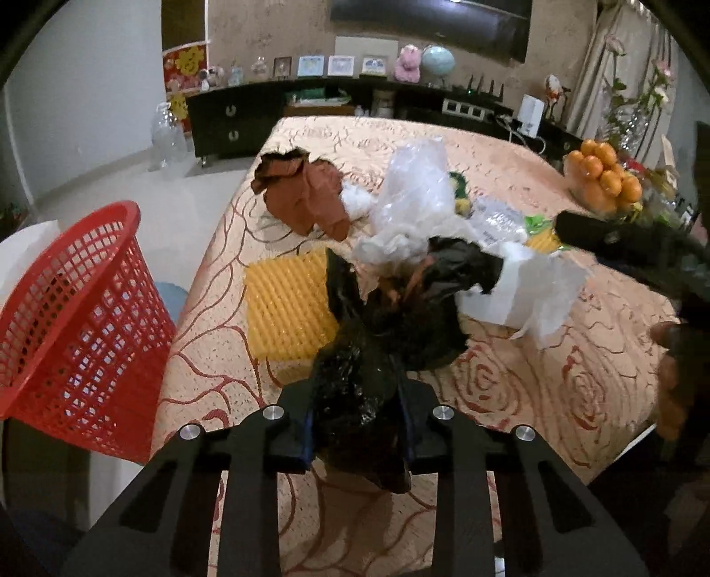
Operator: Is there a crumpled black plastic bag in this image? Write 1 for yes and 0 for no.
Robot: 1
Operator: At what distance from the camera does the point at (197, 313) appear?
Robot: 171 millimetres
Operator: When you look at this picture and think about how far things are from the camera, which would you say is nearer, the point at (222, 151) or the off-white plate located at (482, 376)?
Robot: no off-white plate visible
